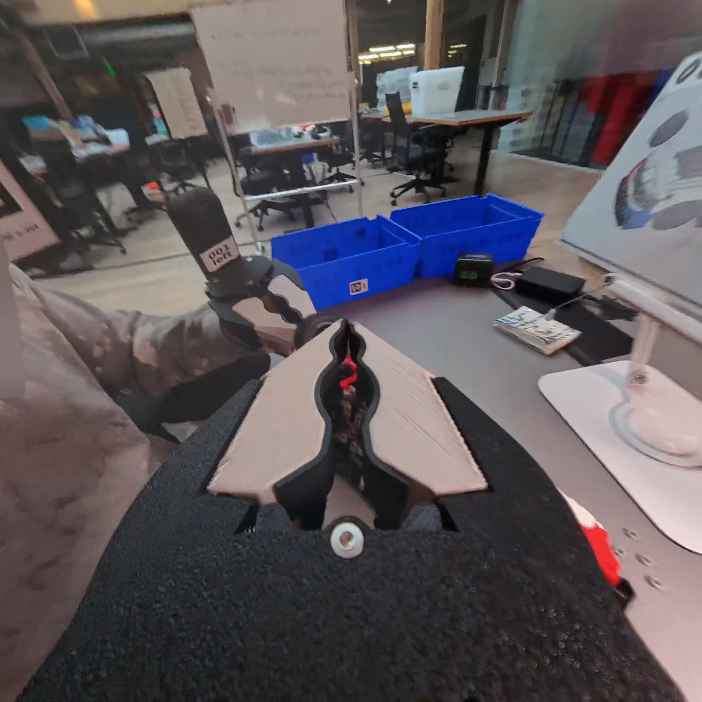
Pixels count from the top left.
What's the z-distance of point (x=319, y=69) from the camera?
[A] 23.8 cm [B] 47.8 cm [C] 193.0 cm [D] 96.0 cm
C
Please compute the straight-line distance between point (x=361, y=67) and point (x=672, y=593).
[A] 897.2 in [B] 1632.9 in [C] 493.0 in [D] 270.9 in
D
